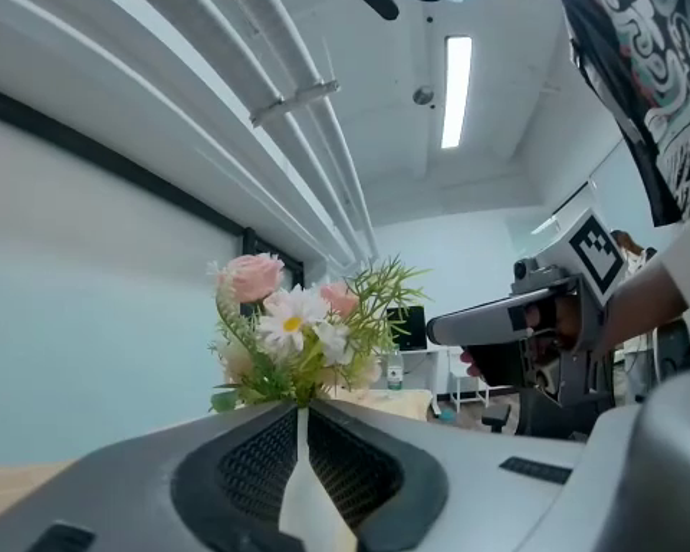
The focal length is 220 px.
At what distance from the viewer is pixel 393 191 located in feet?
11.52

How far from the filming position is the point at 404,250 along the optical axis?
10.616ft

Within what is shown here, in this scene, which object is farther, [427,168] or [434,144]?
[427,168]

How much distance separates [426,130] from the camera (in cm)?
251.0

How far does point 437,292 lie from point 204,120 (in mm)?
3068

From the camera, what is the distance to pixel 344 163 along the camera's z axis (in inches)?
50.43

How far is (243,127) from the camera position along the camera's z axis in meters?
0.91

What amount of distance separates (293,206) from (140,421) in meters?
1.70

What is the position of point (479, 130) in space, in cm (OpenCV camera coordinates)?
(191.1, -202.4, 259.2)

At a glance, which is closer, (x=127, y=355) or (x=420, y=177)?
(x=127, y=355)

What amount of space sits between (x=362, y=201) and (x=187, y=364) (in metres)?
1.68

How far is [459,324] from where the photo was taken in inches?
6.51

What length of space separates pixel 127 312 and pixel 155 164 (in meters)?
0.69

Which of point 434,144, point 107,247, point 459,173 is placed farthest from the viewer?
point 459,173

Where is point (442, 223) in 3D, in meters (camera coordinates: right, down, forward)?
(1.459, -0.792, 3.195)

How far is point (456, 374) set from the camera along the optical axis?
2.39 meters

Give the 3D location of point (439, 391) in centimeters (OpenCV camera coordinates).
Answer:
(130.4, 150.6, 261.7)

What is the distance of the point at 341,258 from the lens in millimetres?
2972

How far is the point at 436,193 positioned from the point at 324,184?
8.366ft

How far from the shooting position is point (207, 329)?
1050 millimetres

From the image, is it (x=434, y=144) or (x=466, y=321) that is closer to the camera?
(x=466, y=321)

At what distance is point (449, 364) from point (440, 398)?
18.96 inches

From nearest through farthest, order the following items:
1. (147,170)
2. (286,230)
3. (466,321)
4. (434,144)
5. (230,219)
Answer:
1. (466,321)
2. (147,170)
3. (230,219)
4. (286,230)
5. (434,144)
